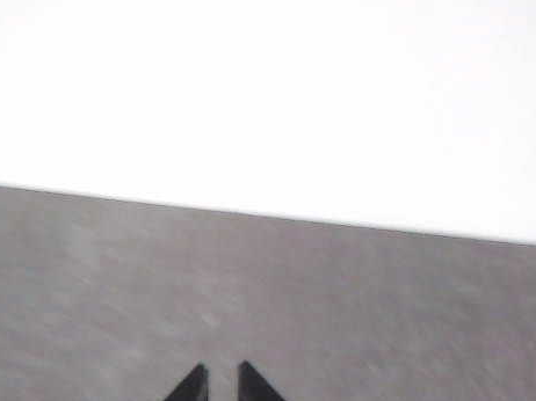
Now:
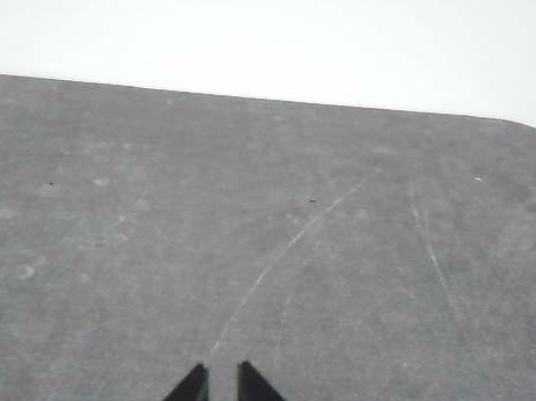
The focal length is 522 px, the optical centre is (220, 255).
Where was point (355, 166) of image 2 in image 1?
[440, 310]
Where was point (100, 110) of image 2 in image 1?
[213, 240]
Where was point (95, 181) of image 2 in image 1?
[208, 321]
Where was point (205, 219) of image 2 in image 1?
[299, 368]
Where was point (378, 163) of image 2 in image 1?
[463, 308]
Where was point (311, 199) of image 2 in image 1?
[394, 349]
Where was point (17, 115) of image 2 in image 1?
[147, 246]
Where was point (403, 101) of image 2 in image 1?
[493, 234]
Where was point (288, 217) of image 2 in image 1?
[372, 369]
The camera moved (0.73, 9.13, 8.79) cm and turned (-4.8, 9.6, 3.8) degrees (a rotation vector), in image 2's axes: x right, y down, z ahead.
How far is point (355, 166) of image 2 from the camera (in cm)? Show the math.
Match in image 1: (440, 310)
Lens distortion: small
With the camera's turn undone = (440, 310) rotated by (4.8, -9.6, -3.8) degrees = (344, 253)
Parallax in y = 253 - 166 = 87 px
Pixels from centre = 253 - 255 = -2 px
Depth = (focal length * move down - pixels from centre * move ahead) / parallax = (522 * 9.13 - (-2) * 8.79) / 87 = (4765.86 - (-17.58)) / 87 = 4783.44 / 87 = 55.0 cm
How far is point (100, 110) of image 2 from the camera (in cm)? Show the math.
Match in image 1: (213, 240)
Lens distortion: small
With the camera's turn undone = (213, 240) rotated by (4.8, -9.6, -3.8) degrees = (122, 199)
Parallax in y = 199 - 110 = 89 px
Pixels from centre = 199 - 255 = -56 px
Depth = (focal length * move down - pixels from centre * move ahead) / parallax = (522 * 9.13 - (-56) * 8.79) / 89 = (4765.86 - (-492.24)) / 89 = 5258.1 / 89 = 59.1 cm
